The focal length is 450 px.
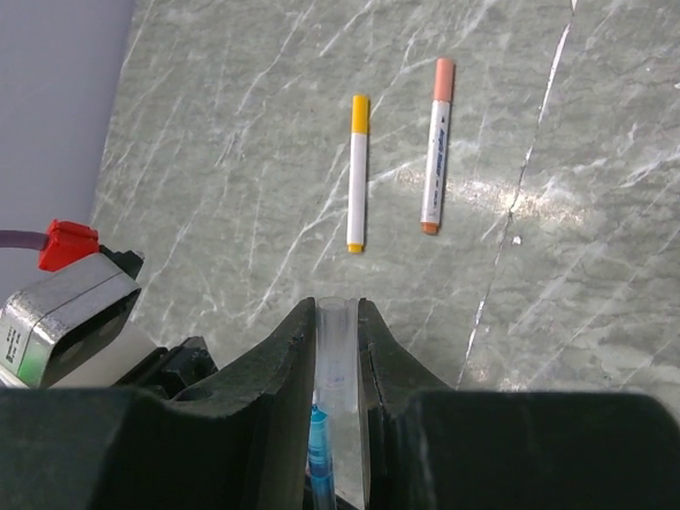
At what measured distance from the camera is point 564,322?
269mm

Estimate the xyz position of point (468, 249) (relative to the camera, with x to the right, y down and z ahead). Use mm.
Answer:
(87, -4, 305)

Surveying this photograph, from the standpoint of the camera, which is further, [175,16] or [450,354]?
[175,16]

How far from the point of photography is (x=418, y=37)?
1.101 feet

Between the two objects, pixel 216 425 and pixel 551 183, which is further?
pixel 551 183

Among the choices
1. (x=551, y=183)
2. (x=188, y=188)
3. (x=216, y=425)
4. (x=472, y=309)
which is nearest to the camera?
(x=216, y=425)

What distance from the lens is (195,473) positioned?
46mm

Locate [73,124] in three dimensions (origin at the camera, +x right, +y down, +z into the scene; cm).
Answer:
(-32.9, -16.0, 56.3)

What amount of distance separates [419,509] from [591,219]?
277 mm

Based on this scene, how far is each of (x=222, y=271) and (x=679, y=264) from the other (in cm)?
35.8

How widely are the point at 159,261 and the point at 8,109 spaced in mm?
243

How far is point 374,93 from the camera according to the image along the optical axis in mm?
354

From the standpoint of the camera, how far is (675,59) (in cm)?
24.6

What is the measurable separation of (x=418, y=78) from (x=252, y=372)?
299mm

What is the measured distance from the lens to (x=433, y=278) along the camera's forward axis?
1.043ft

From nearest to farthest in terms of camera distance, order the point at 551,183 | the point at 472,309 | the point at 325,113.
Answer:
the point at 551,183
the point at 472,309
the point at 325,113

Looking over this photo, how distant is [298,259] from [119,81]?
1.201ft

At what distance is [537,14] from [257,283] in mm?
299

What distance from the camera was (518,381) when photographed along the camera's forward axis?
28.2 cm

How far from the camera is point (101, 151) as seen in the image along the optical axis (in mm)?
595

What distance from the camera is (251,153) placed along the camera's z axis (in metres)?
0.426

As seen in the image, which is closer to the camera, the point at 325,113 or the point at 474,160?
the point at 474,160

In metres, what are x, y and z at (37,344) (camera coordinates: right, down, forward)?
(-0.104, 0.031, 0.157)
